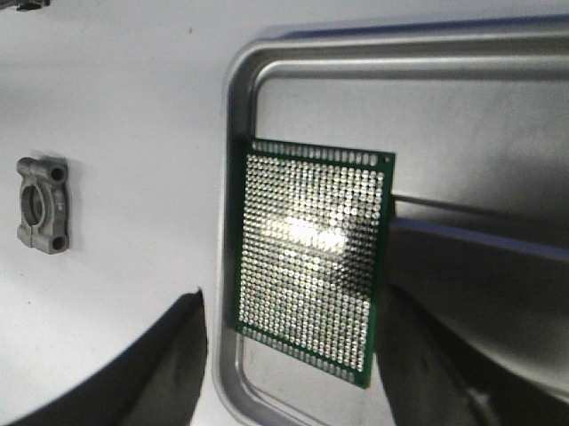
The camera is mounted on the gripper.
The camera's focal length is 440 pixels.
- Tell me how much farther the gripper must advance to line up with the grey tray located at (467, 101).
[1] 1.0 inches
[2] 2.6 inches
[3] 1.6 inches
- 1
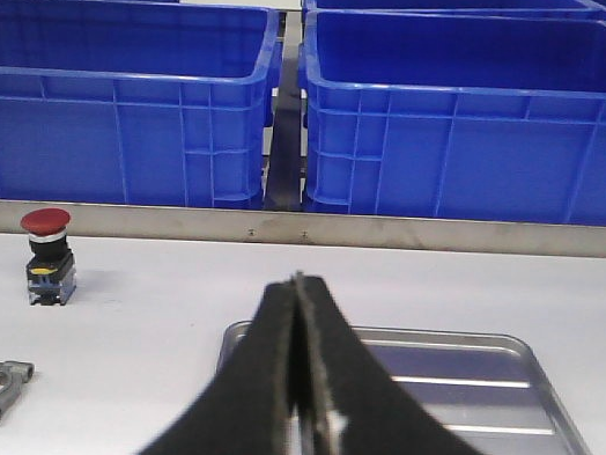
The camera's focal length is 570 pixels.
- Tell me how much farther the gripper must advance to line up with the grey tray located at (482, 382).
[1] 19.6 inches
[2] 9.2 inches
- 2
